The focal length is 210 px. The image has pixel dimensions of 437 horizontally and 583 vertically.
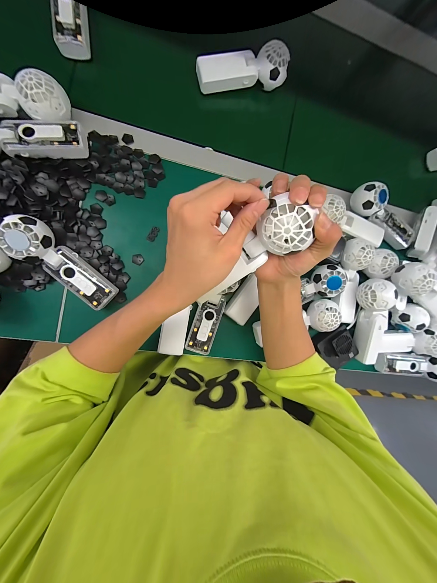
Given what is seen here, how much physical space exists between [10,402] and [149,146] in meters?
0.420

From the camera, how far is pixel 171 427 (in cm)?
20.8

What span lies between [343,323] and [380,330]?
0.063 meters

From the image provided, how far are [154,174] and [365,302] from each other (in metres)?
0.460

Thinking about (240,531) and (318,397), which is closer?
(240,531)

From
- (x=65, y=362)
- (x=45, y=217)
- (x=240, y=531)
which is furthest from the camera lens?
(x=45, y=217)

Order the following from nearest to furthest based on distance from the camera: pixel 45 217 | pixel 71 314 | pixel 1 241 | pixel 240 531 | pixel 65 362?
pixel 240 531 < pixel 65 362 < pixel 1 241 < pixel 45 217 < pixel 71 314

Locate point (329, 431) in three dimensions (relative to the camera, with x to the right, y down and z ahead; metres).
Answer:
(0.135, 0.171, 0.252)

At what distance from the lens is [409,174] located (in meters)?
0.544

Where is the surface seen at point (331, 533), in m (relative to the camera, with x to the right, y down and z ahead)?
(0.083, 0.178, 0.152)

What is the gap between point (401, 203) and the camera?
566 mm

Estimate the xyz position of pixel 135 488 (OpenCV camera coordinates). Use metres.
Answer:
(-0.064, 0.151, 0.159)

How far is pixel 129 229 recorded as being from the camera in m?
0.366

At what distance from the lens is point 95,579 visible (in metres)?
0.121

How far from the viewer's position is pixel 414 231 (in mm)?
460

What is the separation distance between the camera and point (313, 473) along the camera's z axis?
0.186 metres

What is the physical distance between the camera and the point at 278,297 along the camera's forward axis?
28.7cm

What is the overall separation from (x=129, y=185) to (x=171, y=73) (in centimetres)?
23.8

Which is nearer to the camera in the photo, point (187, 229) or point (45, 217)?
point (187, 229)

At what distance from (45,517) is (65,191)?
392 mm

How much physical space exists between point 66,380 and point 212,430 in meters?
0.178

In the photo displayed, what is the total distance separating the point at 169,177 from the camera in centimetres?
37.7

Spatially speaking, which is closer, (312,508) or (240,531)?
(240,531)
